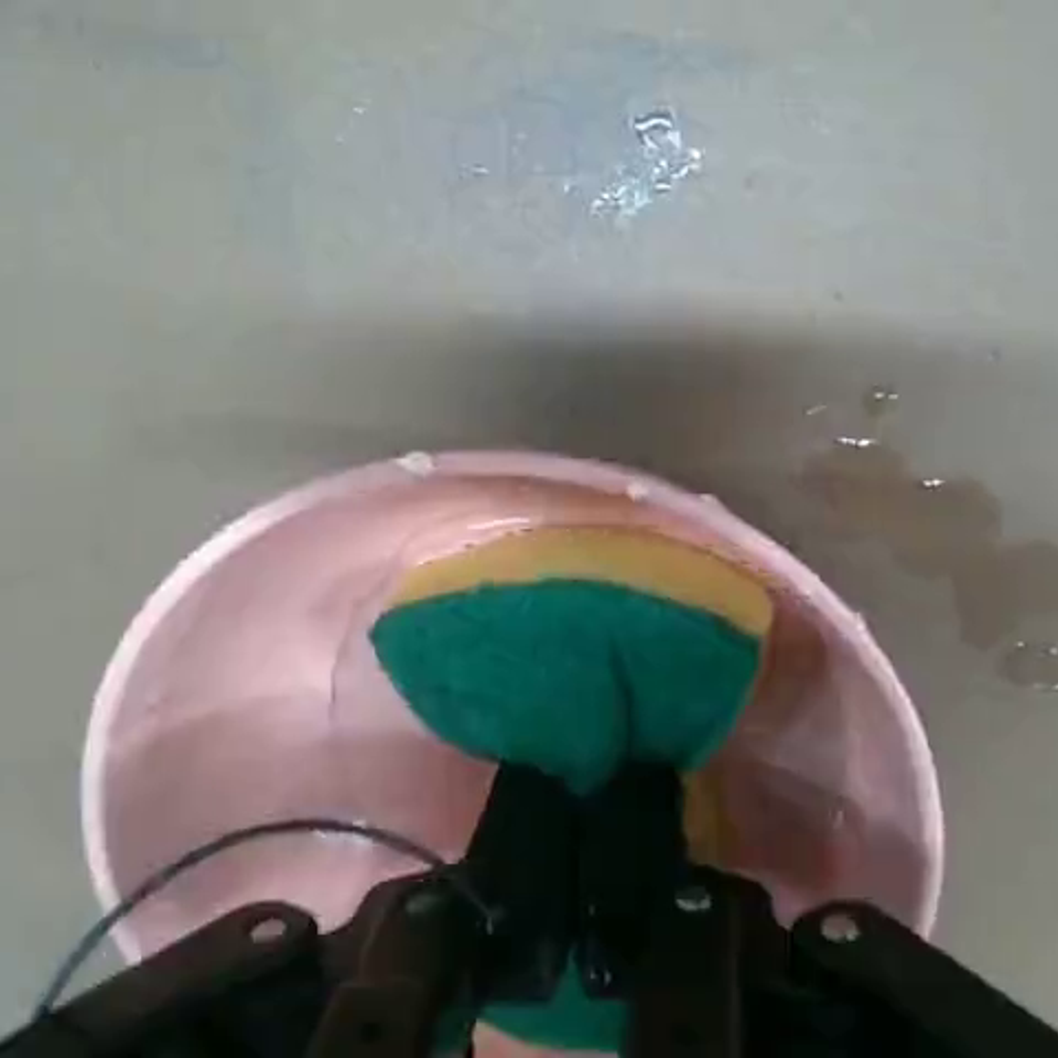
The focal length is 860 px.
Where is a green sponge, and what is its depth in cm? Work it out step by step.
Pixel: (558, 664)
Opposite edges: (525, 763), (607, 530)
Apparent size = √((607 - 525)² + (763 - 530)²) = 247 px
Real size ≈ 4.0 cm
Depth = focal length · real size / apparent size = 860 · 4.0 / 247 = 13.9 cm
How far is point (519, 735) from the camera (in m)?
0.137
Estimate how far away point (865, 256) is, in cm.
15.8
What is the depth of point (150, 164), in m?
0.158
